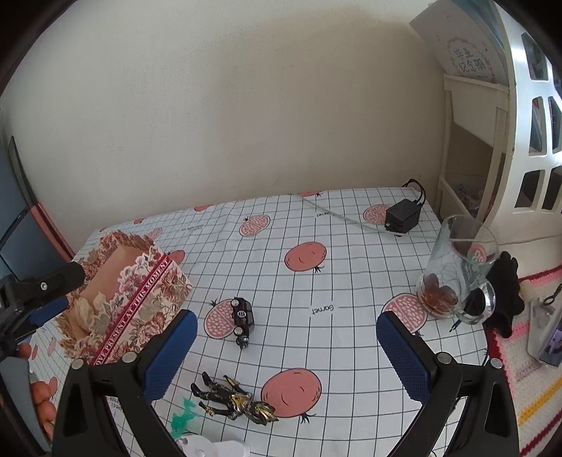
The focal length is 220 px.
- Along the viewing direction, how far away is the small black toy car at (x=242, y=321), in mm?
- 254 mm or so.
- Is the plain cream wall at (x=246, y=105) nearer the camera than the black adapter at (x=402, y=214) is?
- No
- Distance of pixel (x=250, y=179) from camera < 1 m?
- Yes
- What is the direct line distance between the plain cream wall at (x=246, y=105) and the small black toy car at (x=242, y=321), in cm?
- 48.4 cm
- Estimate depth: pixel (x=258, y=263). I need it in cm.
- It's 36.6 cm away.
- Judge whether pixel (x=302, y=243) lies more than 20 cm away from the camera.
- Yes
